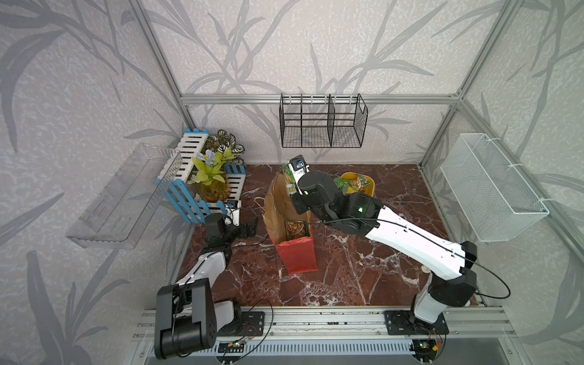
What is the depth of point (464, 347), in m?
0.71
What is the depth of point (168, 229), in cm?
92.4
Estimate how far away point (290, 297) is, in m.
0.81
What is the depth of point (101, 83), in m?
0.63
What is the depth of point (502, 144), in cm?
76.8
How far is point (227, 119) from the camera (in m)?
1.06
